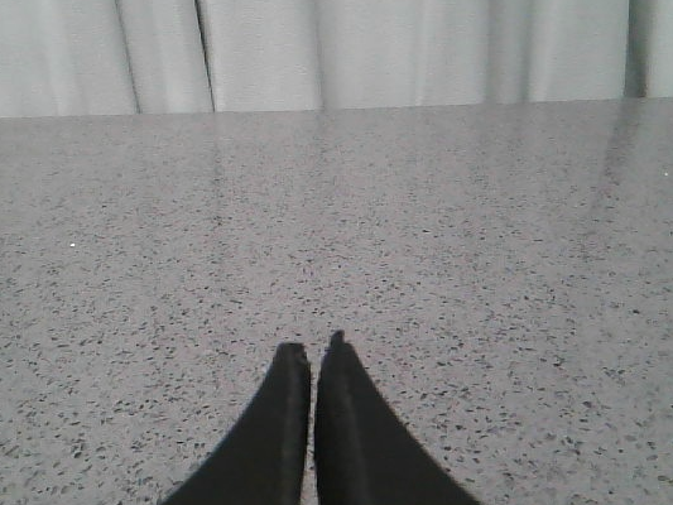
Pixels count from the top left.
Pixel 135,96 is how far from the camera, in millimeters? Number only.
Answer: 592
What is the Euclidean distance between pixel 13,66 and pixel 453,80, in millimeters? Number only.
Answer: 419
How far is pixel 304,86 from me, looking through this camera, in millimeters? Number only.
Answer: 587
At what distance from the camera does pixel 589,288 appear, in millimeters? Number only.
Answer: 306
the camera and pixel 330,451 more than 200 mm apart? Answer yes or no.
Answer: No.
How far are pixel 606,398 and pixel 304,86 from each other, in millimeters? Number only.
Answer: 428
What distance separates pixel 453,80 from the camera, in millimeters? Number only.
Answer: 588
How far away does pixel 606,398 sit from the point where this was shot, in millimeters? Number only.
Answer: 239
